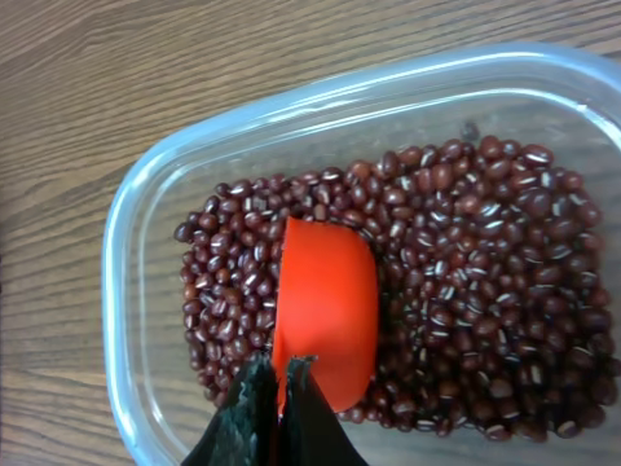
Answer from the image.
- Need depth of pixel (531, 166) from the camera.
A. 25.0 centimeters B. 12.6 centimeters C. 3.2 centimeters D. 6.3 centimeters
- B
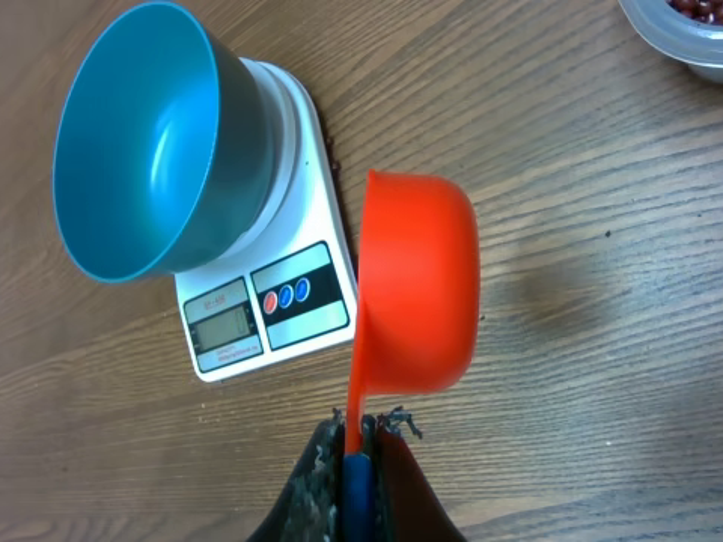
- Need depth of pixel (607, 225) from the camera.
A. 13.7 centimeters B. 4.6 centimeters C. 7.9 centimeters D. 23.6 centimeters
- D
